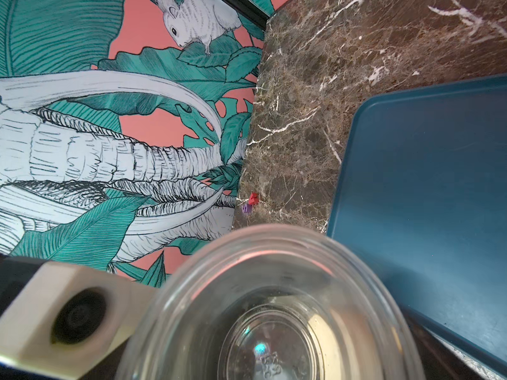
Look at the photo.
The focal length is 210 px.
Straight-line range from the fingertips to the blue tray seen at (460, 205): 256 mm.
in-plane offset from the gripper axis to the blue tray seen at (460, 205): Right 205 mm and down 29 mm.
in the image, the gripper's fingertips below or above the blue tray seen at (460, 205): Below.
